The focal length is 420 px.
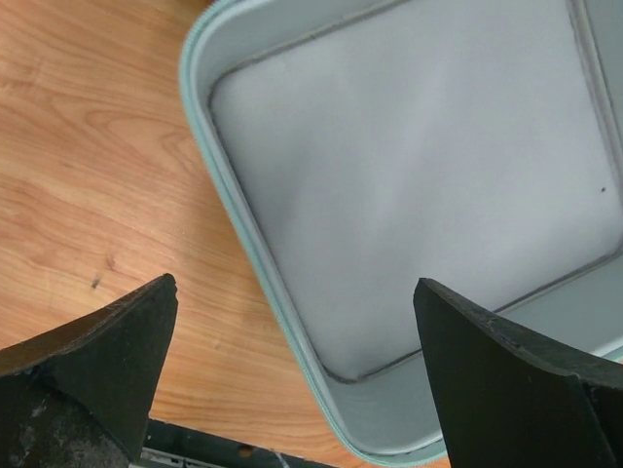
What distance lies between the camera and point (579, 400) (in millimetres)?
65

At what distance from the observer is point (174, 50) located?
23.6 cm

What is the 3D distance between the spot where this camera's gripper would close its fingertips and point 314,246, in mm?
114

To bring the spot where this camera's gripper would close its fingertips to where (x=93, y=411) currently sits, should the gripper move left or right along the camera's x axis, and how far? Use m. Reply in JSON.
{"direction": "left", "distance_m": 0.041}

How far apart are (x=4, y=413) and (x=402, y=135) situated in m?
0.24

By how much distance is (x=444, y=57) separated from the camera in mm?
263

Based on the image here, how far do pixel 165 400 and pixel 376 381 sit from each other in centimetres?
13.5

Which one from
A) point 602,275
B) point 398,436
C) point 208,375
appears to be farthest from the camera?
point 602,275

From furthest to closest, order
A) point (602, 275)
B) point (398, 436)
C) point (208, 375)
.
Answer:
point (602, 275) → point (208, 375) → point (398, 436)

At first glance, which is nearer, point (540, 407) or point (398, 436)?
point (540, 407)

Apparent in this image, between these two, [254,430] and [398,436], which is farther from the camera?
[254,430]

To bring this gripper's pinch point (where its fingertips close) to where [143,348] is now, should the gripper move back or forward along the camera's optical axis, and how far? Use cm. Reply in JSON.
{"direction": "back", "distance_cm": 3.3}

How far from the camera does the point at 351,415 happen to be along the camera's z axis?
0.763 feet

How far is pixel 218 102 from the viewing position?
242 mm

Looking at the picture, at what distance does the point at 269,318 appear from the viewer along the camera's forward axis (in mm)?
267

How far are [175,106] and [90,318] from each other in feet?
0.56

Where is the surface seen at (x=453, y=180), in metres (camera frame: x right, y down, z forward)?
(0.091, -0.034, 0.274)

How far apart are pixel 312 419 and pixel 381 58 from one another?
0.773 ft

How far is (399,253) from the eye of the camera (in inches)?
10.73

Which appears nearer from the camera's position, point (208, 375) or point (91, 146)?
point (91, 146)

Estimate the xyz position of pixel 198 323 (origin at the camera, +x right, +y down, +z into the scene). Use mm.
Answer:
(-71, 55, 259)

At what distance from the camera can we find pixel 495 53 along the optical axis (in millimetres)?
268

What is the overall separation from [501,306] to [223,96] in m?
0.23

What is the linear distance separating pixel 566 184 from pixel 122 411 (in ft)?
0.98

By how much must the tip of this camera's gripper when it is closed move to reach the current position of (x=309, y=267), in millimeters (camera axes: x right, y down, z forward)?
(4, 2, 115)

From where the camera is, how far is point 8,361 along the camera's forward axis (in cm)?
7.4

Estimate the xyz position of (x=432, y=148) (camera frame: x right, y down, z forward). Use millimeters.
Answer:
(76, -54, 268)
